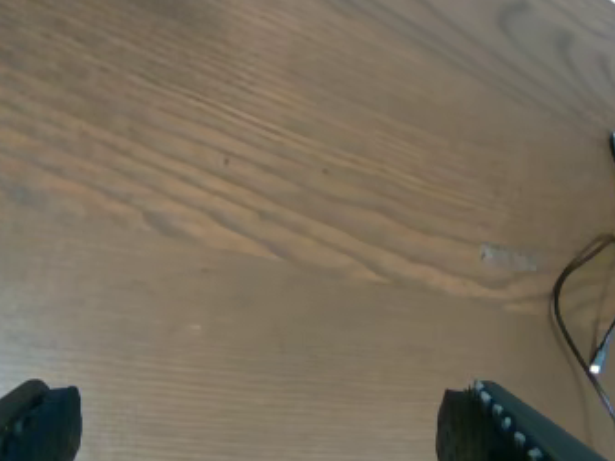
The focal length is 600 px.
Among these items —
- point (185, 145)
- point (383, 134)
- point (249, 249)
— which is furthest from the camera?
point (383, 134)

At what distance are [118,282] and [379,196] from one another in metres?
0.214

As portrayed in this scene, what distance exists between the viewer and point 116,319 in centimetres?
34.8

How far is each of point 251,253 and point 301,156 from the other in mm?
79

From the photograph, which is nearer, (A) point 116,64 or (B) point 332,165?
(A) point 116,64

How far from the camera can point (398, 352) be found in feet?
1.578

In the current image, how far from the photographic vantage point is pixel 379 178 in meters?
0.467

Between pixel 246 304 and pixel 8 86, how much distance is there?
0.650 feet

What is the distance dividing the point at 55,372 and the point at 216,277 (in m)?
0.113

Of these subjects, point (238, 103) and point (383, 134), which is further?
point (383, 134)

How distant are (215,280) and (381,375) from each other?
0.545 ft

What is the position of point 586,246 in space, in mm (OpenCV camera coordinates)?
(286, 15, 634)

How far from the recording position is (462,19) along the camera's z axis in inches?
20.46

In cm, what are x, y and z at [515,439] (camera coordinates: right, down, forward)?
(2.7, 2.7, 8.1)

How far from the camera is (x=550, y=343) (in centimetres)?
59.9

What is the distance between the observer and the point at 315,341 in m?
0.434

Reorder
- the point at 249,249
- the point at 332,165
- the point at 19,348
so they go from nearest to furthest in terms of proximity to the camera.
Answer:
1. the point at 19,348
2. the point at 249,249
3. the point at 332,165

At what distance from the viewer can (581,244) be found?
24.69 inches

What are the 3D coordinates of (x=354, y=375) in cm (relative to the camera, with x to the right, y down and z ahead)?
(3.4, 10.9, 45.6)

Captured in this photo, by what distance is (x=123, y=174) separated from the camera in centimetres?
34.8

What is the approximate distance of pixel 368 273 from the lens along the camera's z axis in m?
0.463

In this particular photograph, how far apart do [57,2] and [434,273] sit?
348 mm

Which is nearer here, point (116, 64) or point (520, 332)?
point (116, 64)
